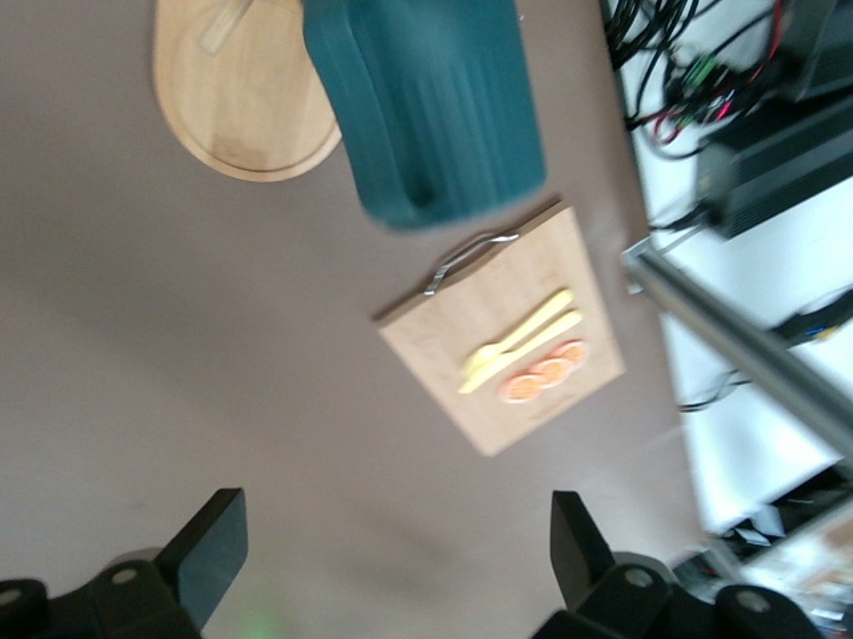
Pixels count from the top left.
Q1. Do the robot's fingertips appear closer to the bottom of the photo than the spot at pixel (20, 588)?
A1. No

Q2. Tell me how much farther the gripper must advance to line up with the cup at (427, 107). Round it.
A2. Approx. 2 centimeters

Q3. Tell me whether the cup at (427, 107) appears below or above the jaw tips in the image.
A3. Above

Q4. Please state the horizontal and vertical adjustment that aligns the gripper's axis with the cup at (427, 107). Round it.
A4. 1 centimeter right, then 13 centimeters up

